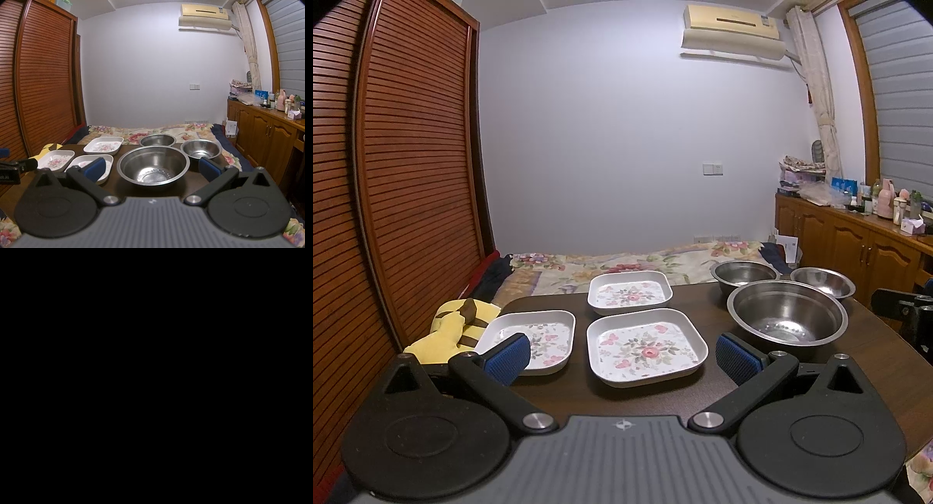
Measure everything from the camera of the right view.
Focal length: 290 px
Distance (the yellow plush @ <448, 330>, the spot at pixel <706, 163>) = 2122 mm
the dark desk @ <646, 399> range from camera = 299 mm
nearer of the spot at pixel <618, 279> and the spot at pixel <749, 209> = The spot at pixel <618, 279>
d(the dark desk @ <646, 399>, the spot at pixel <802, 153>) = 2586 mm
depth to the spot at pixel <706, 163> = 2120 mm
